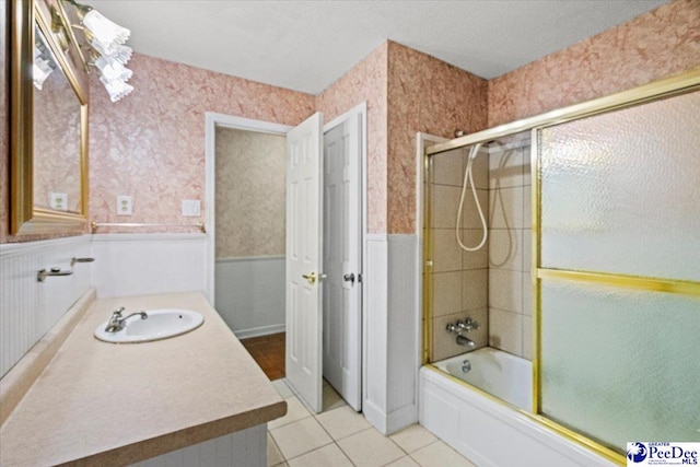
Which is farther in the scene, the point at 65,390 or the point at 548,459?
the point at 548,459

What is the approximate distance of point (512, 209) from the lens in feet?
7.63

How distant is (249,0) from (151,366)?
1664mm

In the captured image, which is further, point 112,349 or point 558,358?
point 558,358

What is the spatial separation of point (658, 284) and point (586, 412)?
2.04ft

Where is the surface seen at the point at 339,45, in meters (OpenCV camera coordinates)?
(-0.06, -1.14, 1.99)

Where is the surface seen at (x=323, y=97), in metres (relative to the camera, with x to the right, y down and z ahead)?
(-0.22, -1.09, 2.64)

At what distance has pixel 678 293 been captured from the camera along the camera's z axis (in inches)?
45.3

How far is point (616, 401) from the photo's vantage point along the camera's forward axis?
1332 mm

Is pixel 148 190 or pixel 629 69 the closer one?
pixel 629 69

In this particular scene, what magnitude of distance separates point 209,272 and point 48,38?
1.48 metres

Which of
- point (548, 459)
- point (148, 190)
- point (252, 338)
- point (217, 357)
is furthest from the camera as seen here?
point (252, 338)

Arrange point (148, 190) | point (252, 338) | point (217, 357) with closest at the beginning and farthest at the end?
point (217, 357), point (148, 190), point (252, 338)

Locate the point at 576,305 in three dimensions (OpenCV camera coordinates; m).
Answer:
(1.00, 0.32, 1.44)

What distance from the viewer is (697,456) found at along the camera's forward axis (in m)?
1.15

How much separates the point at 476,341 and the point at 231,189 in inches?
109

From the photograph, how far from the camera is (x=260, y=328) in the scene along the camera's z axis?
12.0 ft

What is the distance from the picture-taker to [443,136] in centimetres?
218

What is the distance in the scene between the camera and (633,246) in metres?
1.29

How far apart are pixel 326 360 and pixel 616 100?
7.73 feet

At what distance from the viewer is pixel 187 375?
0.97 meters

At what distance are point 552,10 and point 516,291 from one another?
5.50 feet

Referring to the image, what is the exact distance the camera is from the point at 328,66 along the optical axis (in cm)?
224
